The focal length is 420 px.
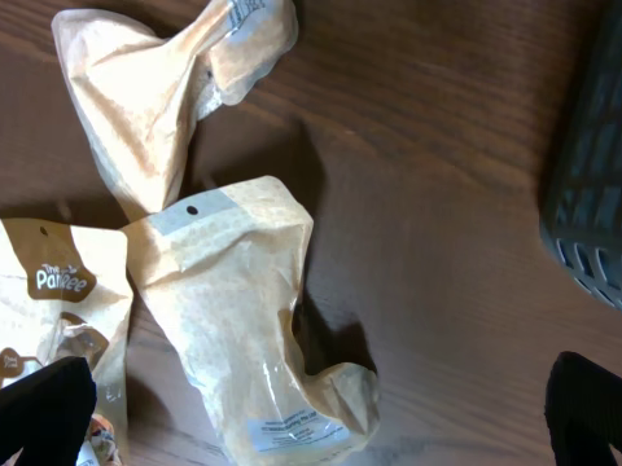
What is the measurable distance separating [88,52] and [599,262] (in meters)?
0.32

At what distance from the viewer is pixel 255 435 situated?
11.40 inches

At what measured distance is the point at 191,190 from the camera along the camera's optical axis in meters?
0.31

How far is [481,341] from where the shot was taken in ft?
1.04

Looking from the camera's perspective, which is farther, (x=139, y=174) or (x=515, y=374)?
(x=515, y=374)

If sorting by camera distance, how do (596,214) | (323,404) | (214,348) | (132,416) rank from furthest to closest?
(132,416) → (214,348) → (323,404) → (596,214)

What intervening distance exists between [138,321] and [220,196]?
13.2 centimetres

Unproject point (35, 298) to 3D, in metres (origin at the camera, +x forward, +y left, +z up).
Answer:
(0.312, 0.212, -0.050)

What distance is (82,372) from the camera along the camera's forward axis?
8.6 centimetres

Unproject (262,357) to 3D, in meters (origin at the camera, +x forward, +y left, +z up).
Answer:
(0.272, 0.032, -0.081)

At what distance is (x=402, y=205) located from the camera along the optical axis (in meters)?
0.31

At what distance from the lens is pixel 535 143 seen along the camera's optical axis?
30.4 centimetres

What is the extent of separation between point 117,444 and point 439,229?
0.28 m

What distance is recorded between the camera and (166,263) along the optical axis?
11.82 inches

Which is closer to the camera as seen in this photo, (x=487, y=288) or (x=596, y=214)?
(x=596, y=214)

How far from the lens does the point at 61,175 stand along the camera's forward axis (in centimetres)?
31.0

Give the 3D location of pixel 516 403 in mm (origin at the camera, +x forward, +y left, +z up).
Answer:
(320, -153, -128)

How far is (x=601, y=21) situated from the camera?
11.64 inches

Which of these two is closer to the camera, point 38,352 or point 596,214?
point 596,214

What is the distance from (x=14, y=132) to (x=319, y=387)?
0.961 ft

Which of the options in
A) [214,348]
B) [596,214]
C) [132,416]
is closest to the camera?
[596,214]

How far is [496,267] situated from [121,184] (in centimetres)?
27.4

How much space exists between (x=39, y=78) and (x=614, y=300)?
400mm
